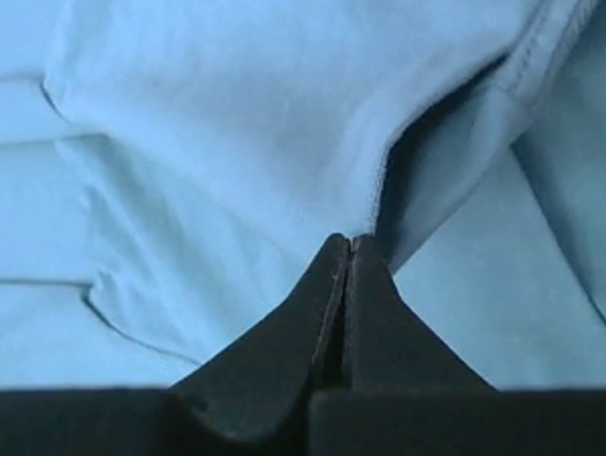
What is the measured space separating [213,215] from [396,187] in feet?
0.41

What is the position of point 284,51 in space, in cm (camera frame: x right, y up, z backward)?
(-0.6, 5.9, -26.6)

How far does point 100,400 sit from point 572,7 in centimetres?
18.1

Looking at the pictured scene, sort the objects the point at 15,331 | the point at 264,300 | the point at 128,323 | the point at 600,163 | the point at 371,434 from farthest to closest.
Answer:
the point at 15,331
the point at 128,323
the point at 264,300
the point at 600,163
the point at 371,434

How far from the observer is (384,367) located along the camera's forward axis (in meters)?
0.09

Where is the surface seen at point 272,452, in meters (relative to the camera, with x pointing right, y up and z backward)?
(-0.002, -0.013, -0.049)

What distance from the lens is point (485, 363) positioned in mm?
251

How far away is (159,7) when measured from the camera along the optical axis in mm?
302

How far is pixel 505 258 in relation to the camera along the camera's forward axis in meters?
0.24

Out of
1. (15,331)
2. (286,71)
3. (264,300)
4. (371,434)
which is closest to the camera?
(371,434)

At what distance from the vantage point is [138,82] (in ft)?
1.01

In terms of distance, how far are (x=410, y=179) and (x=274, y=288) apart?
0.368 ft

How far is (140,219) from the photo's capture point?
338 millimetres

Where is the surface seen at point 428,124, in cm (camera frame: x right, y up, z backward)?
(3.3, 2.7, -20.5)

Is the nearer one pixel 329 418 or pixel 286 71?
pixel 329 418

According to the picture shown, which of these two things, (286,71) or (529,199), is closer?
(529,199)

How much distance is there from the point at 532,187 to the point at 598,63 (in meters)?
0.04

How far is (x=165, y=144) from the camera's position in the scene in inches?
11.54

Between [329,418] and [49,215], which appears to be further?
[49,215]

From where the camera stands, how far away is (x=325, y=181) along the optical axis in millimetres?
243

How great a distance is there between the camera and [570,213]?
0.22 meters

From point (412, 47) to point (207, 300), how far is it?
143mm

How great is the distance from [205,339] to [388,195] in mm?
152
